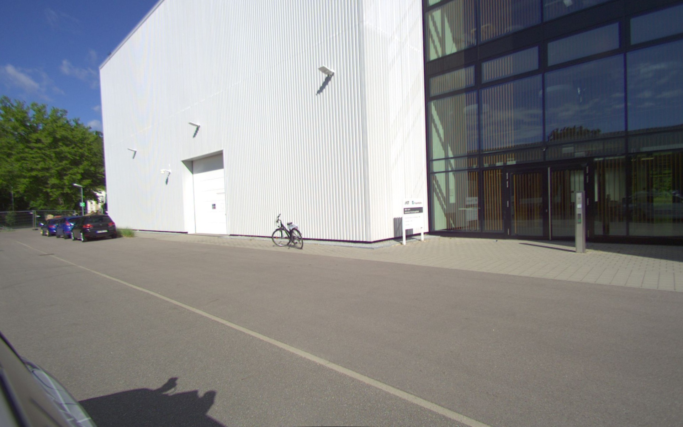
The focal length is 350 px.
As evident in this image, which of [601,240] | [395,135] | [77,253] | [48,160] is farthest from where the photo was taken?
[48,160]

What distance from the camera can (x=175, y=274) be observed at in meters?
8.63

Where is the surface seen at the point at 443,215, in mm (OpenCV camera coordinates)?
(4661, 117, 15421)

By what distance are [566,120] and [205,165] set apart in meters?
17.8

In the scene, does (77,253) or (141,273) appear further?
(77,253)

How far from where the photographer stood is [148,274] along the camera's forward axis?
886 centimetres

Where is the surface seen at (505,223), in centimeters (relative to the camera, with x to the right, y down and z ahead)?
(596, 39, 1248)

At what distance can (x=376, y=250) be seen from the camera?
10866mm

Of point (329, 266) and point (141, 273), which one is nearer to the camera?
point (329, 266)

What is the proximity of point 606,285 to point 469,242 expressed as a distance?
20.1 ft

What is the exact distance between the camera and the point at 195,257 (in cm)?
1172

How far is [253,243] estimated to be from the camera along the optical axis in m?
14.5

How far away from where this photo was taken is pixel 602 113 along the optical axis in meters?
10.5

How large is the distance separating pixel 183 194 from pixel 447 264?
59.7 feet

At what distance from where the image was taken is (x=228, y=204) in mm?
17828

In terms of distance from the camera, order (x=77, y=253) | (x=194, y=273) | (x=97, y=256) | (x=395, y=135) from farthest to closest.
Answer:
(x=77, y=253)
(x=97, y=256)
(x=395, y=135)
(x=194, y=273)

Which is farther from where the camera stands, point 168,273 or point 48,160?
point 48,160

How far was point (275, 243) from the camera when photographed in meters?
12.5

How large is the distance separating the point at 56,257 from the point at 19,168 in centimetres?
3611

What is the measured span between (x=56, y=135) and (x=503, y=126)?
169ft

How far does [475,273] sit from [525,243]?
520 centimetres

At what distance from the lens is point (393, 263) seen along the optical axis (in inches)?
332

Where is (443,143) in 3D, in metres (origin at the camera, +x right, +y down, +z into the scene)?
(4.68, -2.93, 15.56)
